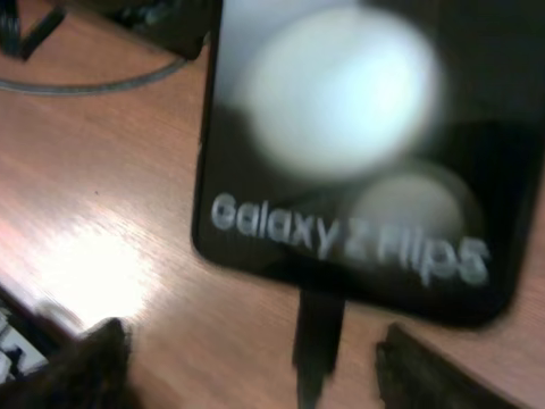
Where's the phone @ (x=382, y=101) relative to the claw, left or right? Answer: Right.
